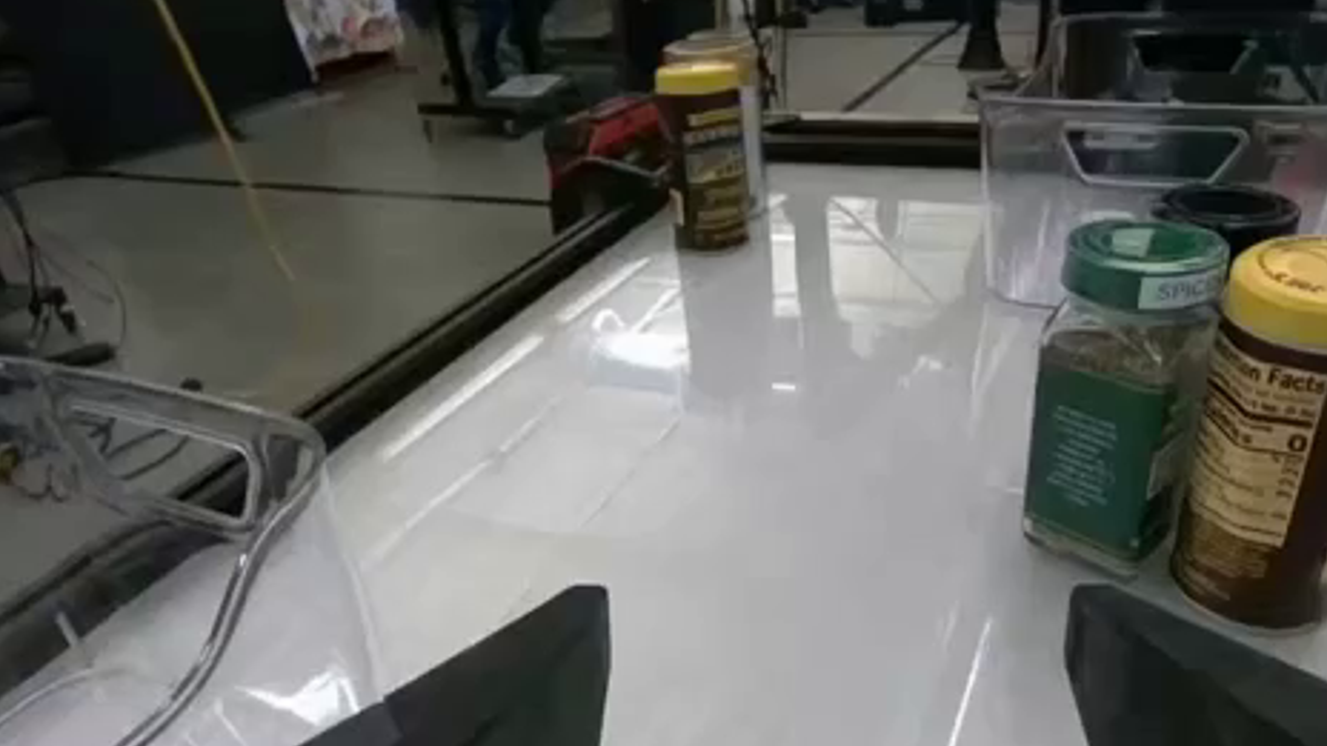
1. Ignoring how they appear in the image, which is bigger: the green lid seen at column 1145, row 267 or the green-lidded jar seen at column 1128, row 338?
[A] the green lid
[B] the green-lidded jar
B
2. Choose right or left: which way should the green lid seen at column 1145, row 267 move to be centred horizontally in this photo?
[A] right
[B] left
B
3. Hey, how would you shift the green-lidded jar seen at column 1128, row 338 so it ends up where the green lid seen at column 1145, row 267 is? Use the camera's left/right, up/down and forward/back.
right: 0 millimetres / up: 18 millimetres / back: 12 millimetres
